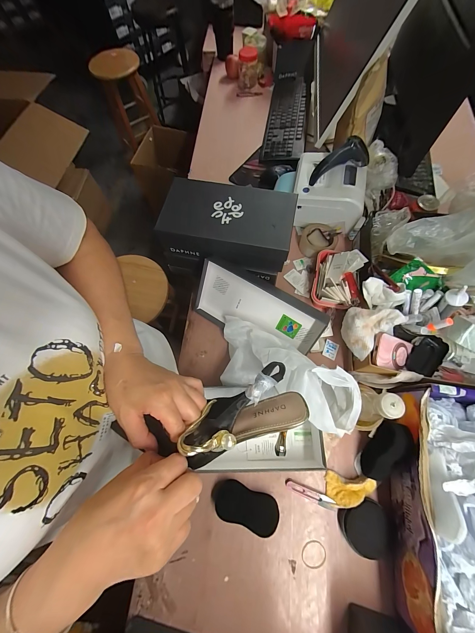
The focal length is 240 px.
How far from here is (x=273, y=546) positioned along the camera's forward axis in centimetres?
47.9

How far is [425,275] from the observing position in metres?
0.527

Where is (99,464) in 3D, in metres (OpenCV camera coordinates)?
(-0.159, 0.170, 0.280)

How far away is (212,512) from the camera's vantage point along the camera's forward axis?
19.81 inches

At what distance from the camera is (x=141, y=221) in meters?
1.811

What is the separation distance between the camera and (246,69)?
90.3 cm

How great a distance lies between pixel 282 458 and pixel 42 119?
1630mm

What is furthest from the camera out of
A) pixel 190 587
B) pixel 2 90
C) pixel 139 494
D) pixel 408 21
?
pixel 2 90

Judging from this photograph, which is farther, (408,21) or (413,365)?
(408,21)

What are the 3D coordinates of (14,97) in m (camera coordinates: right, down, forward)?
(-0.954, -0.937, 1.041)

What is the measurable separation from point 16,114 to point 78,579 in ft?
5.443

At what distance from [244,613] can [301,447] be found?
30.6 cm

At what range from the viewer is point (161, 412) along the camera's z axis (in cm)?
25.2

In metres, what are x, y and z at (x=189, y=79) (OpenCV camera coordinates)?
(-0.240, -1.192, 1.221)

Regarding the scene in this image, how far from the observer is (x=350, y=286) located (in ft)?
1.875

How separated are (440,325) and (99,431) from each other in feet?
1.997

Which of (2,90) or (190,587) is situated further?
(2,90)

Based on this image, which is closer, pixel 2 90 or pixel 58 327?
pixel 58 327

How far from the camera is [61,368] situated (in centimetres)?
21.2

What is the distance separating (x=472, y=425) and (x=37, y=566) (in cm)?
61.6

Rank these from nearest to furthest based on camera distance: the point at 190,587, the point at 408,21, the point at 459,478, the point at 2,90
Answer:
the point at 459,478
the point at 190,587
the point at 408,21
the point at 2,90

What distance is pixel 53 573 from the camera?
7.25 inches

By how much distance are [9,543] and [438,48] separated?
49.22 inches
